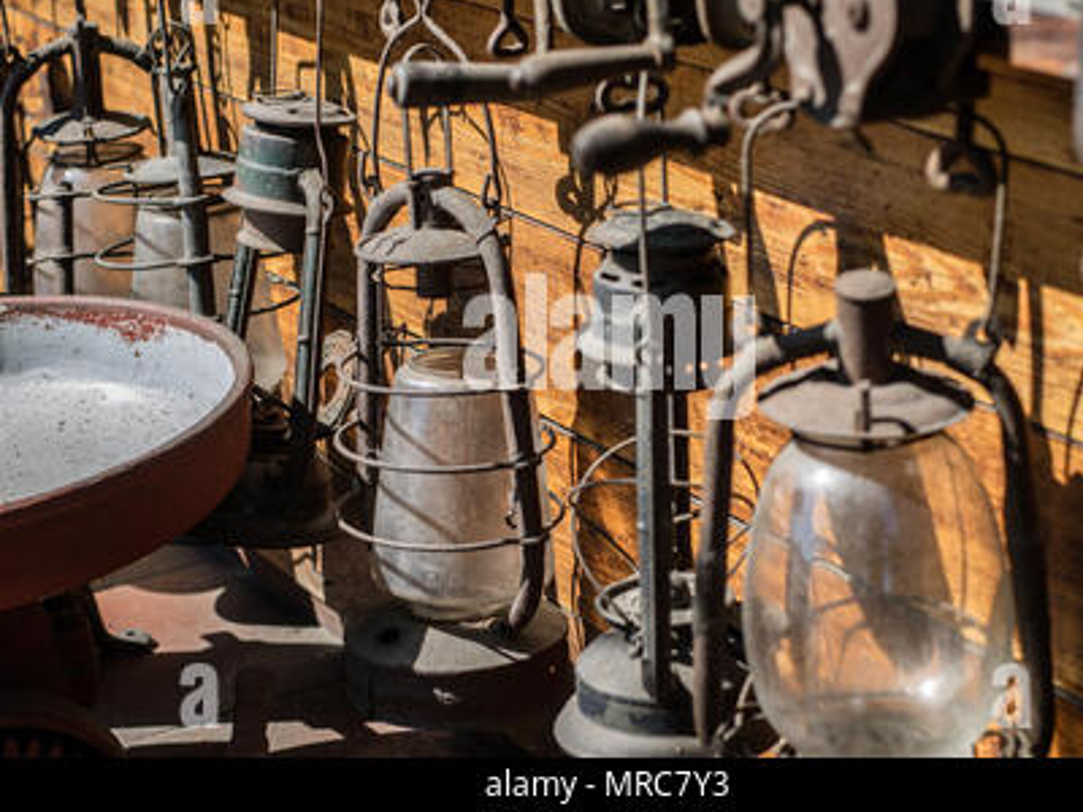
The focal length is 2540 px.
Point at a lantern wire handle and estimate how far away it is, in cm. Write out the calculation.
Pixel: (997, 236)
Opposite edges: (992, 342), (997, 128)
Span in pixels = √((997 − 992)² + (342 − 128)²) = 214 px
Real span ≈ 10.7 cm
Distance = focal length × real span / span in pixels = 2540 × 10.7 / 214 = 127.0 cm
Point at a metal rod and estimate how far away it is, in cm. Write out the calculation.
Pixel: (680, 477)
Opposite edges: (678, 393), (683, 569)
Span in pixels = √((683 − 678)² + (569 − 393)²) = 176 px
Real span ≈ 10.8 cm
Distance = focal length × real span / span in pixels = 2540 × 10.8 / 176 = 155.9 cm
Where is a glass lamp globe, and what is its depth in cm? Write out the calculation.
Pixel: (878, 599)
Opposite edges: (867, 447), (886, 756)
Span in pixels = √((886 − 867)² + (756 − 447)²) = 310 px
Real span ≈ 15.6 cm
Distance = focal length × real span / span in pixels = 2540 × 15.6 / 310 = 127.8 cm
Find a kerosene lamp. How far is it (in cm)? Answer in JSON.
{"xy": [448, 464], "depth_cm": 161.0}
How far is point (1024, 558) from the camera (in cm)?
129.6
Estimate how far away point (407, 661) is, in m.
1.638
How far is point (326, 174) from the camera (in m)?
1.763
